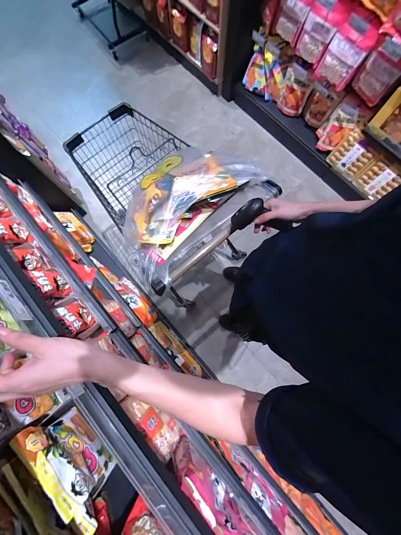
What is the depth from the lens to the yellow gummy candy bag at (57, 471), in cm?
30.1
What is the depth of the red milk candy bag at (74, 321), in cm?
59.0
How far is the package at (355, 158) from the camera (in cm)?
146.0
